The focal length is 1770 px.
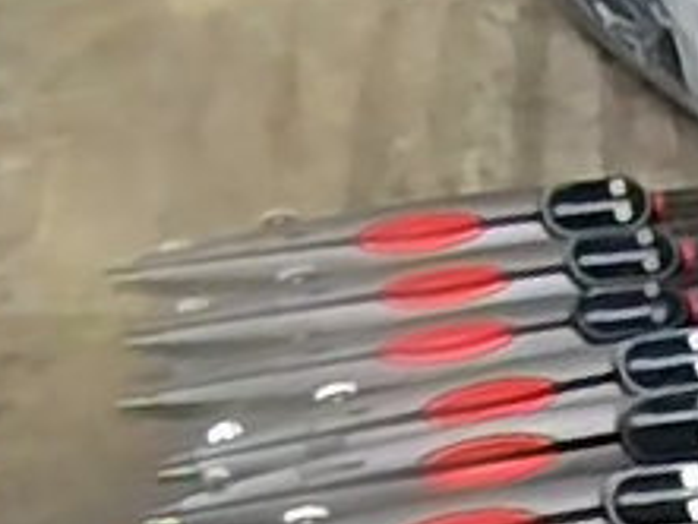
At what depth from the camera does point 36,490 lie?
34.2cm

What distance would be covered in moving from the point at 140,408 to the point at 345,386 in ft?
0.134

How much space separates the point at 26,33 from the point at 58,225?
0.064m

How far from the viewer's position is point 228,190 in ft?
1.296

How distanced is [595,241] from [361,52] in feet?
0.283

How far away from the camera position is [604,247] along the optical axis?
368 mm

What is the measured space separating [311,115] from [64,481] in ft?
0.368

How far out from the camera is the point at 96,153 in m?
0.406

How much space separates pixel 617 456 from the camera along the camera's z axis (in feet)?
1.089

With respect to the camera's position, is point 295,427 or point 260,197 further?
point 260,197

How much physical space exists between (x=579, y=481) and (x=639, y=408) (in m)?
0.021

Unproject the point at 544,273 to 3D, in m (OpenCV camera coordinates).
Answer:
(0.040, 0.002, 0.365)

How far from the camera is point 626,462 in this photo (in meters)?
0.331

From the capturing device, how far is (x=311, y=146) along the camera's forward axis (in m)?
0.405

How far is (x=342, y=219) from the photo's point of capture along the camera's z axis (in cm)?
38.1

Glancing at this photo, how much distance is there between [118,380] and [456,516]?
0.077 meters

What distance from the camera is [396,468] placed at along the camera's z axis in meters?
0.334

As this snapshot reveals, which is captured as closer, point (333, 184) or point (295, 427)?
point (295, 427)

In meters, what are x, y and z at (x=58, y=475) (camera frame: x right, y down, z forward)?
(-0.056, 0.041, 0.344)

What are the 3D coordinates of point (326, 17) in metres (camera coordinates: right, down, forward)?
(-0.005, -0.059, 0.434)
